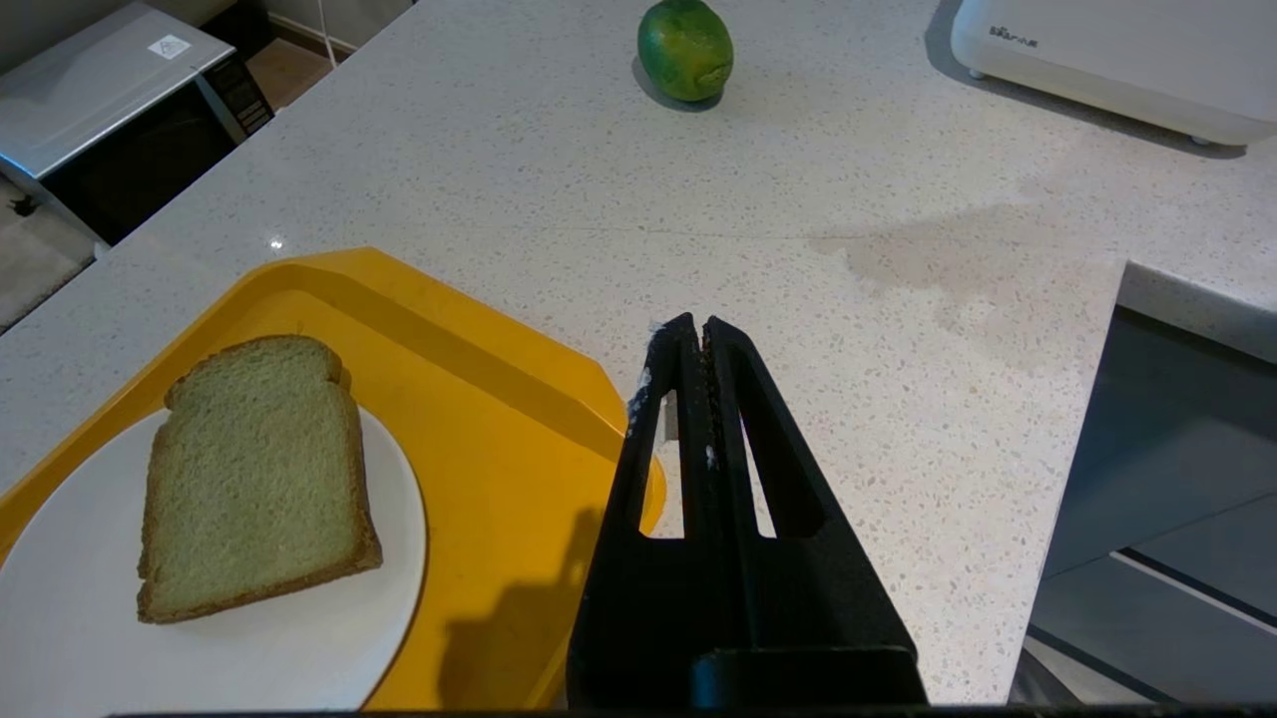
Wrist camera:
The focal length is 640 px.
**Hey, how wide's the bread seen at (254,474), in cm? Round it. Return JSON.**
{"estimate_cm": 11}

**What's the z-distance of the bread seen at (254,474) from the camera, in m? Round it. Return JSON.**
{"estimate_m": 0.33}

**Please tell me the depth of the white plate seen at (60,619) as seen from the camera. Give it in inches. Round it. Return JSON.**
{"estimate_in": 12}

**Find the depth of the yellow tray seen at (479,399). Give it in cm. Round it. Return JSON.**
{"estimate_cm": 38}

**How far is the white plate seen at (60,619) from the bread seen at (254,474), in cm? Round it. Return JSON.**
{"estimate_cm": 11}

